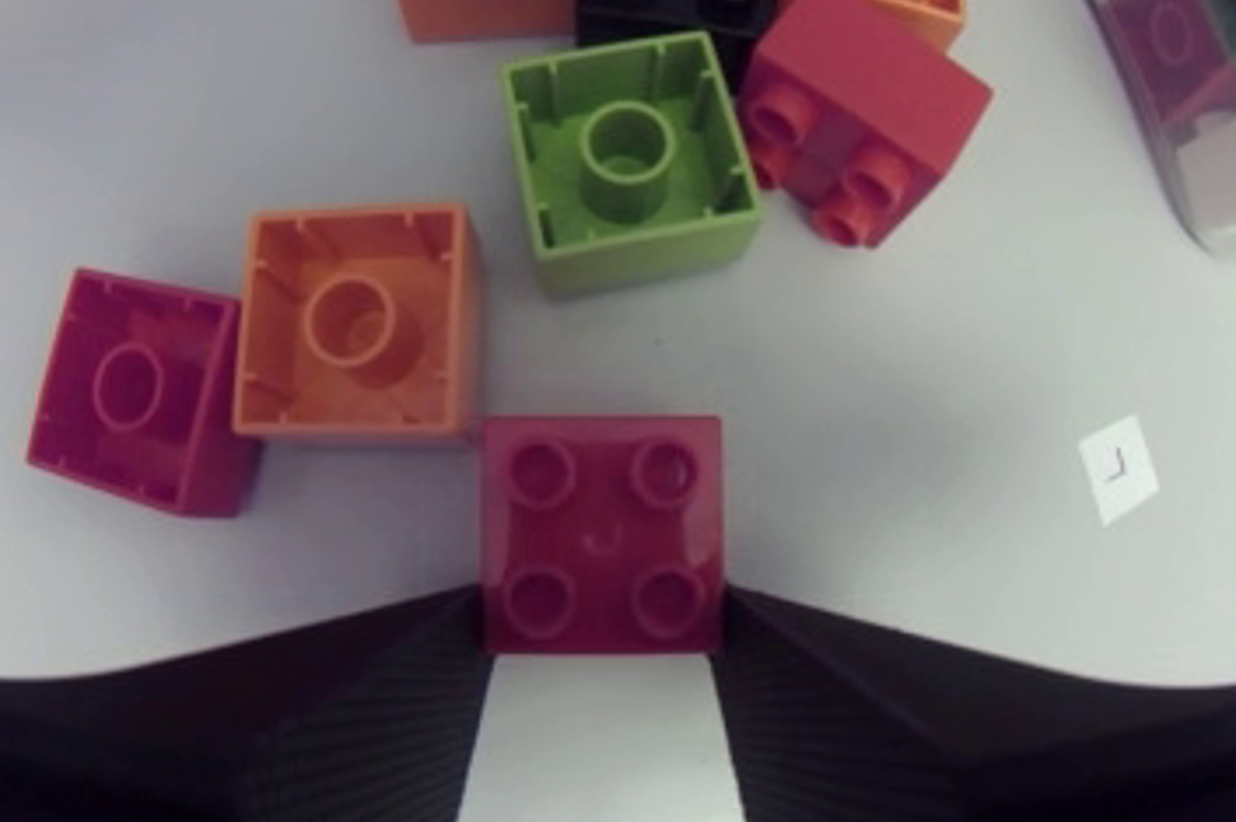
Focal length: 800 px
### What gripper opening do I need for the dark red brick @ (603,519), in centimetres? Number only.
3.0

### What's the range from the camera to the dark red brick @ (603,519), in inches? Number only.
3.9

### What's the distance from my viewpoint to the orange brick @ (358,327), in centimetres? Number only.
11.1

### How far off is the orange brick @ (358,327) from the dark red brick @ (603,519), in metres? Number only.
0.045

